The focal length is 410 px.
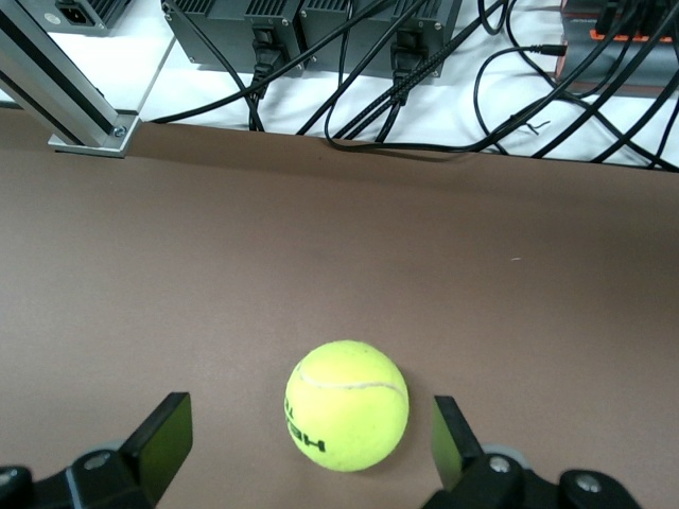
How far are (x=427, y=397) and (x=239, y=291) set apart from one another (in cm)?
14.6

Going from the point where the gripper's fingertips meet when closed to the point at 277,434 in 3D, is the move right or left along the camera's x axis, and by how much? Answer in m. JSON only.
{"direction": "left", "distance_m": 0.029}

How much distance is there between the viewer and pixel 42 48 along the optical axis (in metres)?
0.301

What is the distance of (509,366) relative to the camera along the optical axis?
24.9cm

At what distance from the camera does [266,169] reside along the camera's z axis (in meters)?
0.334

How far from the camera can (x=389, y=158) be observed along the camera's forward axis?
322 millimetres

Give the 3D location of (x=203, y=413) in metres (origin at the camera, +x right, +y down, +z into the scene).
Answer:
(-0.089, 0.101, 0.262)

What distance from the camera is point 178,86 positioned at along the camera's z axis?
1.306 ft

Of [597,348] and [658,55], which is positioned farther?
[658,55]

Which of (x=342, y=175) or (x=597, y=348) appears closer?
(x=597, y=348)

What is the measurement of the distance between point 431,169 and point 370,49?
10.0 centimetres

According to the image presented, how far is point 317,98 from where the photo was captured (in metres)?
0.366

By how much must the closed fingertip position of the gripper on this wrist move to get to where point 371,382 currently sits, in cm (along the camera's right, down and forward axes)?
(2.5, 0.2, 3.7)

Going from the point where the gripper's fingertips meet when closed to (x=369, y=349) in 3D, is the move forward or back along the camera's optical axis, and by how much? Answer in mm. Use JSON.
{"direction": "forward", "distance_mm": 55}

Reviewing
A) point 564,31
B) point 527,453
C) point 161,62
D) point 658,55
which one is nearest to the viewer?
point 527,453

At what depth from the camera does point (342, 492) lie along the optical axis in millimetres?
233

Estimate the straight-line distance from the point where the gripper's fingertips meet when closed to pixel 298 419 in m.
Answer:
0.044

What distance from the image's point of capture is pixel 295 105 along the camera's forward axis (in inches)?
14.44

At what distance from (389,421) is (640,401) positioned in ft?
0.490

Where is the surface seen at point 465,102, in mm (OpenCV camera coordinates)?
(103, -128, 341)

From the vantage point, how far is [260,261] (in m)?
0.301

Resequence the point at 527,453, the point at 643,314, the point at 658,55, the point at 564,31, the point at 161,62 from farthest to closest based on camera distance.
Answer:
the point at 161,62 → the point at 564,31 → the point at 658,55 → the point at 643,314 → the point at 527,453

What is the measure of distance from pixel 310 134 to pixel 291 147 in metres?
0.024

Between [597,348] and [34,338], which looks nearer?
[597,348]

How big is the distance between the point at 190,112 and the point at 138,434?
0.302 metres

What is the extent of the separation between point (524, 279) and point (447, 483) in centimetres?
17.8

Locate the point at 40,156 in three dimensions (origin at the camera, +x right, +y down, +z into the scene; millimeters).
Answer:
(-280, -93, 377)
